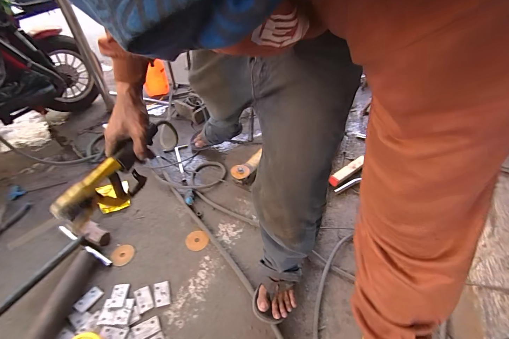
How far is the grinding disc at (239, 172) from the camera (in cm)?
100.6
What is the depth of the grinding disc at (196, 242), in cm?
89.4
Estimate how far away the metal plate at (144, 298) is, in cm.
75.9
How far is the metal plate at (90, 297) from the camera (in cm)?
76.2
